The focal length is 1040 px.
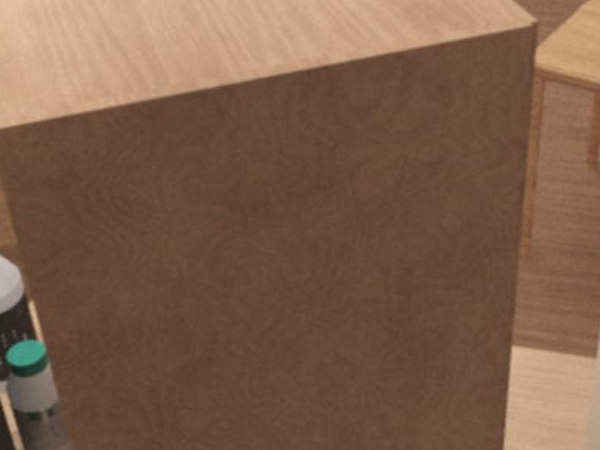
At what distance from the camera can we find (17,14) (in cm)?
32.4

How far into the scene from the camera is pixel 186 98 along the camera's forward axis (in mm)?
279

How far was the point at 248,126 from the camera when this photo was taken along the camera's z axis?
289mm

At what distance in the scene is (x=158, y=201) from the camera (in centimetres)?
29.4

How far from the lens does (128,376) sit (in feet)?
1.066

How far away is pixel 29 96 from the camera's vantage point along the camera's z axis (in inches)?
11.06

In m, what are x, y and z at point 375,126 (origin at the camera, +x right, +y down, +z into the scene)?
(0.022, -0.029, 0.303)

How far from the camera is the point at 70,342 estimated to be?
0.311 m

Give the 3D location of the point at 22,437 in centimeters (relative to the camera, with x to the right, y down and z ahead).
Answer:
(-23.1, 17.7, 89.3)

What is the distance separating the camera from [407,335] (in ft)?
1.165

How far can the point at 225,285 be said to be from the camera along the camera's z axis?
317 millimetres

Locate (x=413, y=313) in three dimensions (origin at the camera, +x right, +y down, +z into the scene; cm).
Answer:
(3.9, 3.0, 35.0)
